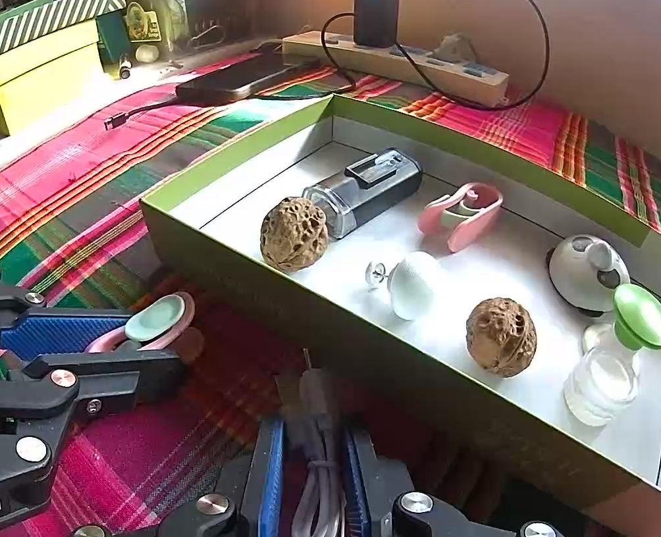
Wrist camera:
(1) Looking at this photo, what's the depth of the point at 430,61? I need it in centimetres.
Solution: About 37.3 cm from the camera.
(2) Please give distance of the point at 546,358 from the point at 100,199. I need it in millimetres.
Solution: The distance is about 255 mm.
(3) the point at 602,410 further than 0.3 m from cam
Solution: No.
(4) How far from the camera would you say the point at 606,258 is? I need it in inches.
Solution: It's 6.3 in away.
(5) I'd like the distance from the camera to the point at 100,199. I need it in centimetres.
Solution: Depth: 22.1 cm.
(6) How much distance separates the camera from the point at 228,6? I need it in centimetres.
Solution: 49.0 cm from the camera.
